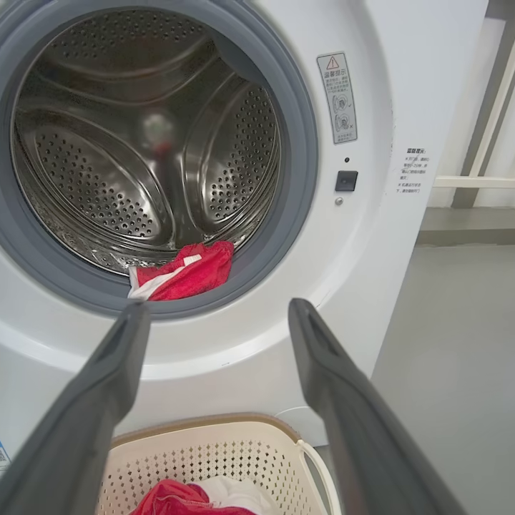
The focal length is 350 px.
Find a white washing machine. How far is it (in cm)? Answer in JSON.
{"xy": [49, 108], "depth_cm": 59.3}
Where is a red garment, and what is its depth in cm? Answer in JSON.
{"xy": [192, 274], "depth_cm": 41.4}
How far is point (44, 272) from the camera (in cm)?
35.9
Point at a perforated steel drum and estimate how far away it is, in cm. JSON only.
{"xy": [148, 145], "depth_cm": 64.3}
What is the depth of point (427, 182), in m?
0.362
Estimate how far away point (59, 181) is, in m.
0.664
